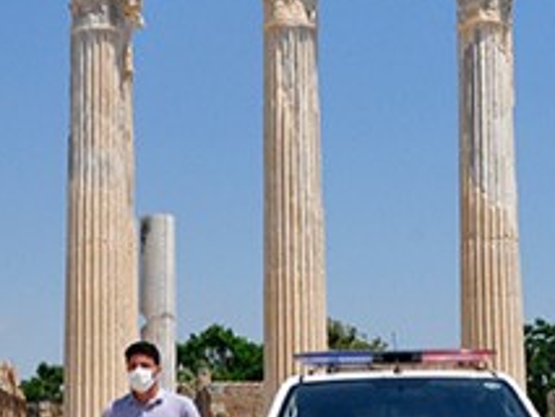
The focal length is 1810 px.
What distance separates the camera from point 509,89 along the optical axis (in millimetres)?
29715

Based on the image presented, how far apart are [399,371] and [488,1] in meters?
19.8

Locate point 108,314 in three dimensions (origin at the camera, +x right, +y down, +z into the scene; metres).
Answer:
(-2.71, 1.69, 29.06)

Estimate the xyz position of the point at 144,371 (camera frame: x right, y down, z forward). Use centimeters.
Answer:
(-73, 89, 995)

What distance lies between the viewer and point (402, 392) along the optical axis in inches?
416

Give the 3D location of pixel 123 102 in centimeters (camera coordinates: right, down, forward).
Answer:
(-252, -173, 2982)

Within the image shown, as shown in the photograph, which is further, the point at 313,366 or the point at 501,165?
the point at 501,165

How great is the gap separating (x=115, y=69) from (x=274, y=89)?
2.62m

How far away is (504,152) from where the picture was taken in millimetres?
29388

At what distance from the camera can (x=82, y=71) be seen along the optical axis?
2957 centimetres

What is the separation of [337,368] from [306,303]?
18.0m

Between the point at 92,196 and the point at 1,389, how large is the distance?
17739 mm

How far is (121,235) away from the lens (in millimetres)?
29261

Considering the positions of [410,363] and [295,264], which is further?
[295,264]

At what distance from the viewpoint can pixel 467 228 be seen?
2928 centimetres

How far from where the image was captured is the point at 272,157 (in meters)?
29.4

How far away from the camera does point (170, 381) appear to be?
30059 mm

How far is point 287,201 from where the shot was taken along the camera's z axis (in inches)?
1151

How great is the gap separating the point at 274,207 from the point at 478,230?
10.9 ft

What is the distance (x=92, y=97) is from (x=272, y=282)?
4171mm
